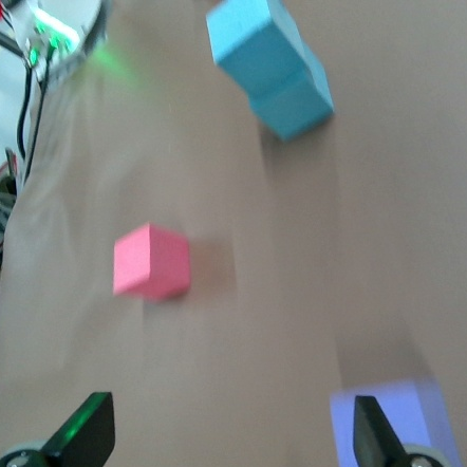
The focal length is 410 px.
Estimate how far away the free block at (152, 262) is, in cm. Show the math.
Real span ~ 8.0 cm
Edge pixels: (114, 261), (189, 263)
Apparent span = sqrt((189 - 114)**2 + (263 - 261)**2) = 75 px
Distance = focal length * real span / apparent span = 410 * 8.0 / 75 = 43.7 cm
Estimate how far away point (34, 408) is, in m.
0.58
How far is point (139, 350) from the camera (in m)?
0.48
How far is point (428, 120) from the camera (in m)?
0.35
